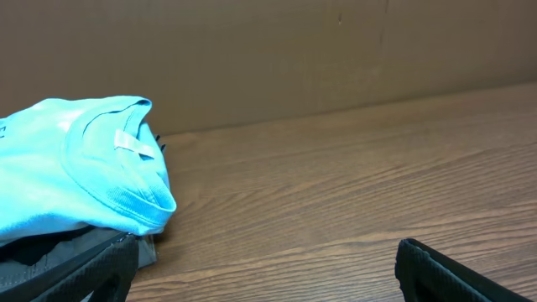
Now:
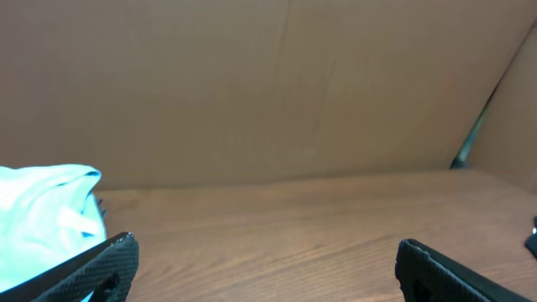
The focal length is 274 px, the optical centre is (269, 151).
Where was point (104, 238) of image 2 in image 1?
[163, 162]
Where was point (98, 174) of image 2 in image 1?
[149, 104]
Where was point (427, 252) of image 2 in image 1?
on the gripper
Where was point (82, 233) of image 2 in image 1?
[140, 155]
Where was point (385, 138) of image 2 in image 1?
[472, 43]
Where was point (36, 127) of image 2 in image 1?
[91, 76]
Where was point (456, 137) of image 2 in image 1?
out of view
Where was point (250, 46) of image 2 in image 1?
out of view
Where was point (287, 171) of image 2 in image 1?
[350, 97]
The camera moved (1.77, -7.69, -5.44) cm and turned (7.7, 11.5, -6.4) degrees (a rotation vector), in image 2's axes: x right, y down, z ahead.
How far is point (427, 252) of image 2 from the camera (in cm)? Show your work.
In image 1: it moves with the camera, so can't triangulate
Estimated depth ≈ 7.8 cm
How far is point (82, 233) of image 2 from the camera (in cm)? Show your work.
In image 1: (140, 155)
Lens distortion: small
Without the rotation = (140, 155) rotated by (-7.7, -11.5, 6.4) degrees = (62, 175)
Disparity in y = 175 - 233 = -58 px
Pixels from centre = 175 - 151 = 24 px
Depth = (focal length · move down - pixels from centre · move ahead) / disparity = (274 · (-7.69) - 24 · (-5.44)) / (-58) = (-2107.06 - (-130.56)) / (-58) = -1976.5 / (-58) = 34.1 cm
